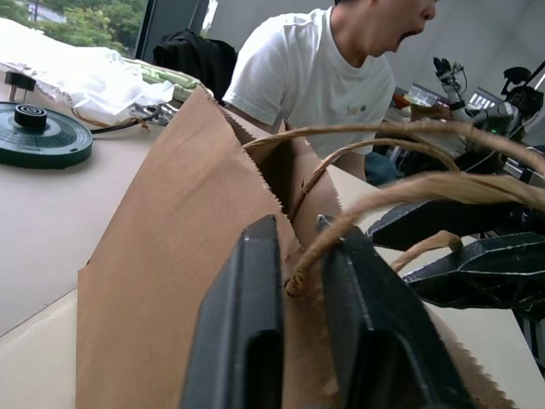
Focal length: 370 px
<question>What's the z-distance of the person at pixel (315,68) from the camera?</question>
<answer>89.6 centimeters</answer>
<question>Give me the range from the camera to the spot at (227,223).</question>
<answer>11.5 centimeters</answer>
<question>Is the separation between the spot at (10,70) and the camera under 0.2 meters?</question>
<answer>Nope</answer>
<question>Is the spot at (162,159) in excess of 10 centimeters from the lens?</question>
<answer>Yep</answer>
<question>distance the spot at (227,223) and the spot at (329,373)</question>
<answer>5.5 centimeters</answer>
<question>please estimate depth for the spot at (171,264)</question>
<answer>12.7 centimeters</answer>
